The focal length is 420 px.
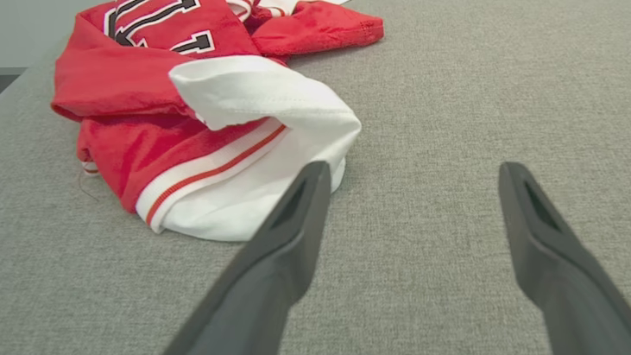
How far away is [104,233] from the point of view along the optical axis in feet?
0.707

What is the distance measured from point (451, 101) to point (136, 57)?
176 mm

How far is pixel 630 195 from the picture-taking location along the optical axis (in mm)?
177

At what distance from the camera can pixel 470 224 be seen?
0.183 m

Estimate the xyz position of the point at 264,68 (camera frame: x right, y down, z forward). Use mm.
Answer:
(-19, -41, 165)

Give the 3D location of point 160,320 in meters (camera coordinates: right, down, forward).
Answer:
(-0.060, 0.056, 0.184)

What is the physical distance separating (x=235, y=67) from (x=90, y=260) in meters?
0.112

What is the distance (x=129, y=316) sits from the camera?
0.187m

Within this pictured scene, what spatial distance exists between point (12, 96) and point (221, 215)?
0.234m

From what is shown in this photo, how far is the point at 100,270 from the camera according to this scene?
0.203 meters

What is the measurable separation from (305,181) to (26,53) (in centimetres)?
94.1

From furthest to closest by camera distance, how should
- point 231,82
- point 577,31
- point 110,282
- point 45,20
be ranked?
point 45,20
point 577,31
point 110,282
point 231,82

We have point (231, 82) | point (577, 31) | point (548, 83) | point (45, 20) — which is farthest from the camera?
point (45, 20)

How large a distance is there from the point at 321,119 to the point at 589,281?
131 mm

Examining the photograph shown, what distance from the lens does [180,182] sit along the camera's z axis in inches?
8.08

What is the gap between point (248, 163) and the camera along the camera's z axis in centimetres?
20.8

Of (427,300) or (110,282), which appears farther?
(110,282)

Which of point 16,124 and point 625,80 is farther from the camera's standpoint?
point 16,124

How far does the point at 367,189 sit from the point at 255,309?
0.138m

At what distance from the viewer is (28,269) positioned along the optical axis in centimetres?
21.1

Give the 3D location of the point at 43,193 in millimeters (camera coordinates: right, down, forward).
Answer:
(-136, 8, 242)

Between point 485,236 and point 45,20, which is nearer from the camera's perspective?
point 485,236

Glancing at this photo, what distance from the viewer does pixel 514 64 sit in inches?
10.01
